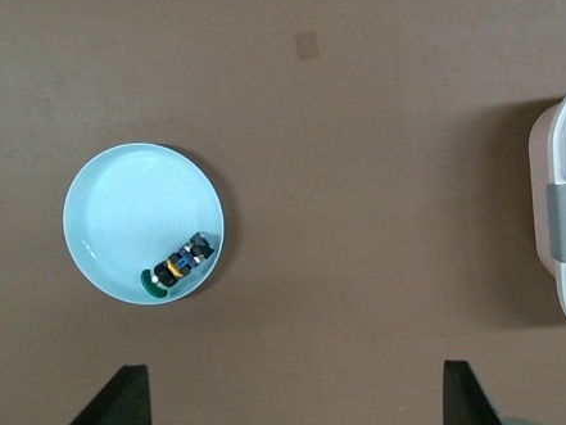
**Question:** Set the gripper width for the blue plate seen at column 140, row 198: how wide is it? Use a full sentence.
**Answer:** For the blue plate seen at column 140, row 198, the width is 18.5 cm.

